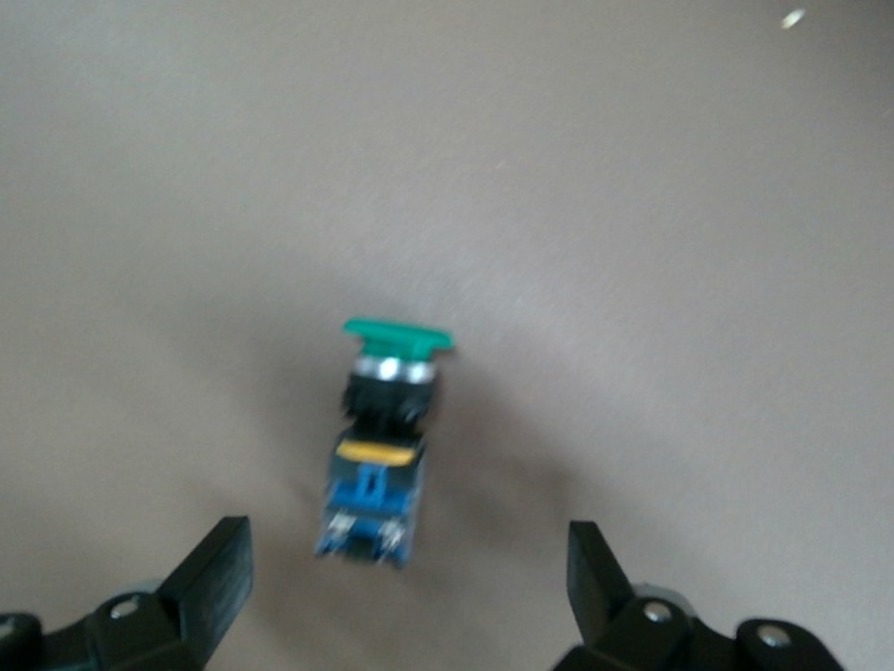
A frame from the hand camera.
How far into the scene is the button @ <380, 441>, counting from the camera? -> approximately 7 inches
Which way should I jog the tool to line it up with the button @ <380, 441>, left or right? -> left
